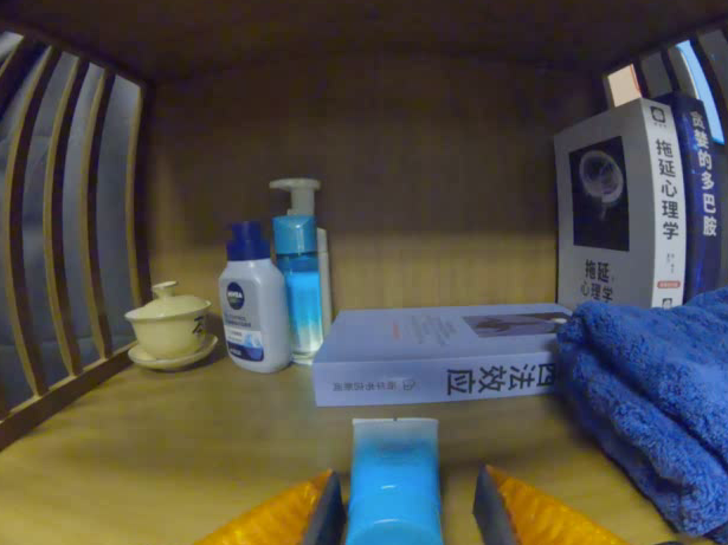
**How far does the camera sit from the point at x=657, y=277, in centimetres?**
Around 21.7 centimetres.

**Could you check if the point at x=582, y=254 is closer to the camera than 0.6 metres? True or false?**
True

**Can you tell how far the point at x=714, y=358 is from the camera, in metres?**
The point at x=714, y=358 sits about 0.114 metres away.

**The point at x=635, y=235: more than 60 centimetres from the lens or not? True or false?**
False

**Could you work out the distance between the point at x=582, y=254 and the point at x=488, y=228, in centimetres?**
About 10.4 centimetres.

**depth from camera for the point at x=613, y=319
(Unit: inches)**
Maybe 6.6 inches.

